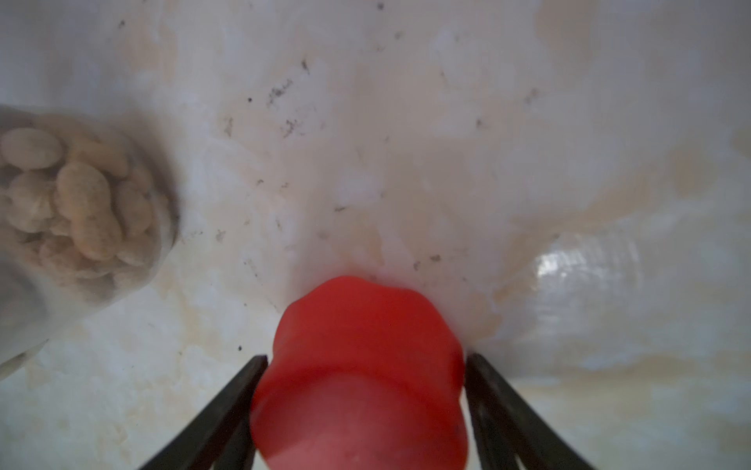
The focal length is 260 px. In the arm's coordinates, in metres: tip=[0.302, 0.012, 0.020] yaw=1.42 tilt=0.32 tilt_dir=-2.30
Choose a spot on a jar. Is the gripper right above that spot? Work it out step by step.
Jar: pixel (87, 211)
Going straight down, the gripper lands at: (368, 375)
Offset right in the image ≈ -0.093 m
Offset up in the image ≈ 0.054 m
Image right, in the arm's axes = (cos(yaw), sin(yaw)) = (cos(1.42), sin(1.42)) = (0.150, 0.989)
Image up, in the arm's axes = (-sin(yaw), cos(yaw)) = (-0.989, 0.150)
Move = offset right × image right + offset up × image up = -0.093 × (0.150, 0.989) + 0.054 × (-0.989, 0.150) = (-0.067, -0.084) m
Target = tip + move = (0.302, 0.012) + (-0.067, -0.084) = (0.235, -0.072) m
Distance to move = √((-0.067)² + (-0.084)²) = 0.107 m
Lined up (within 0.02 m)? 0.107 ≥ 0.02, so no
